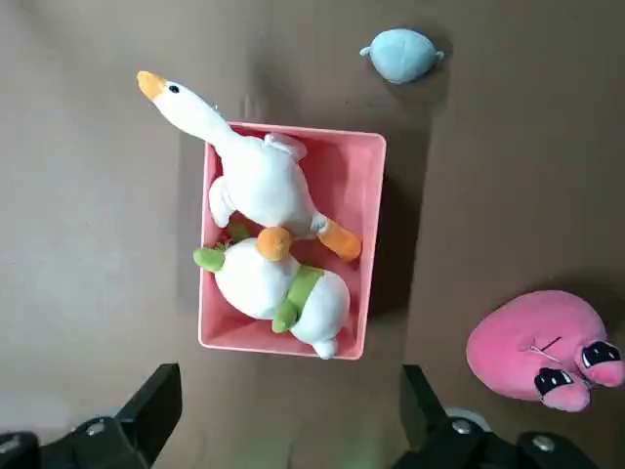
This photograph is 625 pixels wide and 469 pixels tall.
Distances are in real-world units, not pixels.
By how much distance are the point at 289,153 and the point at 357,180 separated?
138 mm

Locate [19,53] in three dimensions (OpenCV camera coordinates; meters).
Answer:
(-0.463, -0.288, 0.592)

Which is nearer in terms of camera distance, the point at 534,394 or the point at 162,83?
the point at 162,83

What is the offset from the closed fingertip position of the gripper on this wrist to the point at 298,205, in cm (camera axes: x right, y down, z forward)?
(-1.3, -9.7, 37.1)

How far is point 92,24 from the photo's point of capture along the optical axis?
1.912ft

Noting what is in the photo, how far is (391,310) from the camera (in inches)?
25.09

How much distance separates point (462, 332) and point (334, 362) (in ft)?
0.735

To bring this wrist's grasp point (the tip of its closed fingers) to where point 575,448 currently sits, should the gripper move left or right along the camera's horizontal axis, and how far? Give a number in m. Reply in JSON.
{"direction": "right", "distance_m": 0.071}

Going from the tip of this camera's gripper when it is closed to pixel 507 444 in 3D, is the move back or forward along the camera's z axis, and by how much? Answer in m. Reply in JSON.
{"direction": "back", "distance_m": 0.056}

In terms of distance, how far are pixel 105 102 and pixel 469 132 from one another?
1.897 ft

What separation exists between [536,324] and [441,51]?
0.427 m

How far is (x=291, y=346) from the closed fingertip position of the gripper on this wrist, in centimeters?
42.4

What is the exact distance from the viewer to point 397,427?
2.193 feet

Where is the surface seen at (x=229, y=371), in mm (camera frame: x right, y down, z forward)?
(-149, 238, 662)

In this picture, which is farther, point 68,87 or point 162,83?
point 68,87

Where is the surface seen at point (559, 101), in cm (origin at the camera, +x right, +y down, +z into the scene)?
(37.9, -20.9, 58.0)

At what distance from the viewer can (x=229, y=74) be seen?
1.930ft

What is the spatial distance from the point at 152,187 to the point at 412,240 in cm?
43.4

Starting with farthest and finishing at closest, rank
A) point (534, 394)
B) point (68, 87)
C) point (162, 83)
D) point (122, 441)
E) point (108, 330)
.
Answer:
point (108, 330) > point (68, 87) > point (534, 394) > point (162, 83) > point (122, 441)

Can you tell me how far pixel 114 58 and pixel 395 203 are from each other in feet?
1.642

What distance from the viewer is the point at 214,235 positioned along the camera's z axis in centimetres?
55.6

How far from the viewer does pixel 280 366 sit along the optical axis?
658mm

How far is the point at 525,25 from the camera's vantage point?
565 millimetres

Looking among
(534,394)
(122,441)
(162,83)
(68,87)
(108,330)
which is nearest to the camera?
(122,441)

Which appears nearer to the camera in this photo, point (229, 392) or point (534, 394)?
point (534, 394)

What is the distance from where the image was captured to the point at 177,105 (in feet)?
1.475

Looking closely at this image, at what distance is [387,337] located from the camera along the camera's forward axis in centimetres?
64.5
